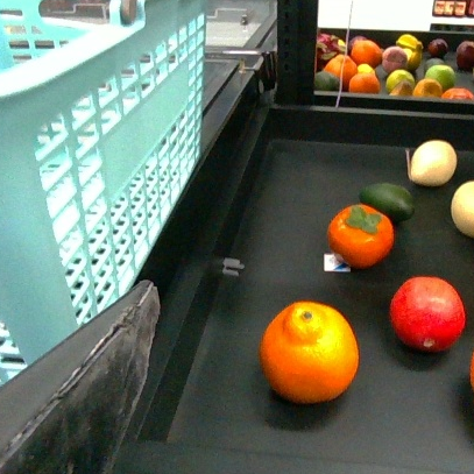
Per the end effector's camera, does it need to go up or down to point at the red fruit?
down

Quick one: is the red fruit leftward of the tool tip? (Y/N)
N

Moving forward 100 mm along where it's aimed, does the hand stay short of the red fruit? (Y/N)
Y

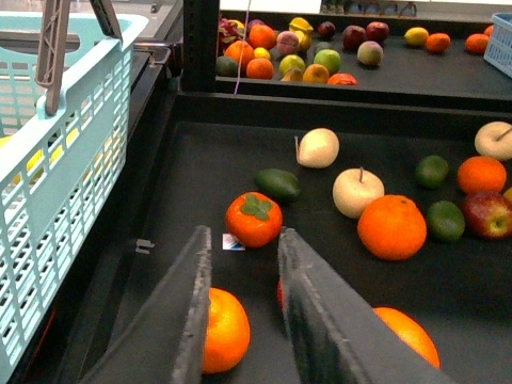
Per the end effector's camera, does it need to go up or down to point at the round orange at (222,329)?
down

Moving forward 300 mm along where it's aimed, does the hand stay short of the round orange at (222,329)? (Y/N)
N

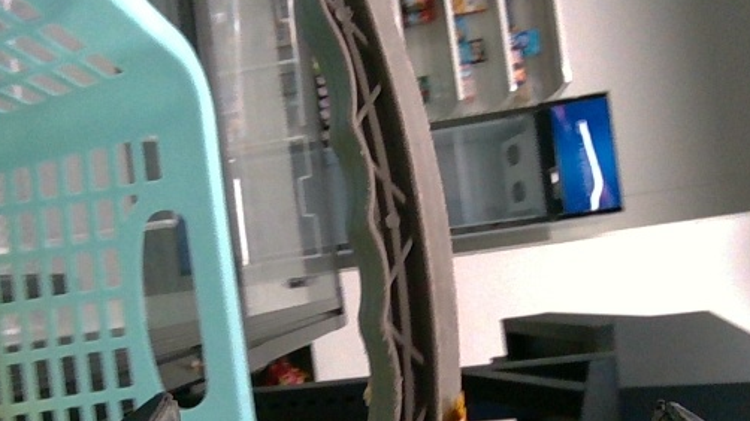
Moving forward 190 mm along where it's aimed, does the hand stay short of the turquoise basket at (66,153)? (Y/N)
Y

